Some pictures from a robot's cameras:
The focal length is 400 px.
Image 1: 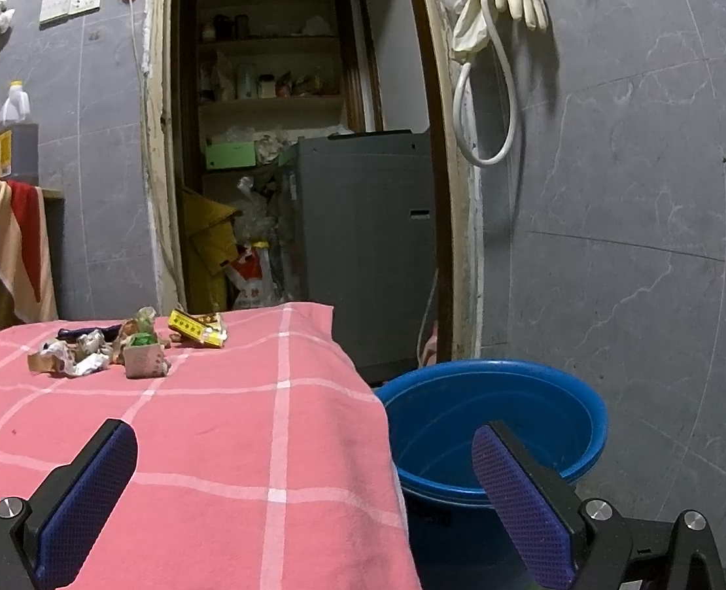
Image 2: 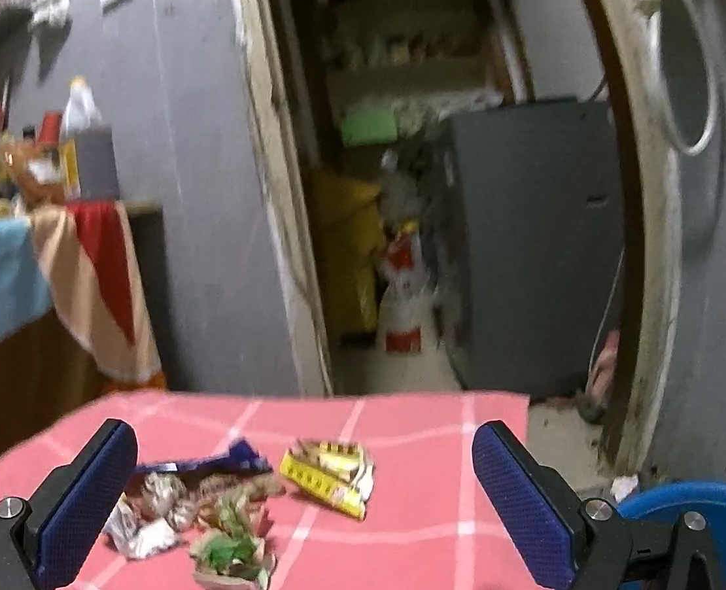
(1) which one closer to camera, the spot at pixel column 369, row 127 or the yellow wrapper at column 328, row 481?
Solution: The yellow wrapper at column 328, row 481
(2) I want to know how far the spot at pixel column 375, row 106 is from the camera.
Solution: 1.76 metres
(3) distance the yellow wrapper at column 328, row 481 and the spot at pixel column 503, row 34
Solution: 1.97 metres
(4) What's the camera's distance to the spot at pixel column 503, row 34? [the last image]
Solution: 1.52 metres
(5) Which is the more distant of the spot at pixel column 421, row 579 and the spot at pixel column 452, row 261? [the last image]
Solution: The spot at pixel column 452, row 261
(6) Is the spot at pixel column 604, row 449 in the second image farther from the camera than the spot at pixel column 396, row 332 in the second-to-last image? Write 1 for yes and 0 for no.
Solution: 0
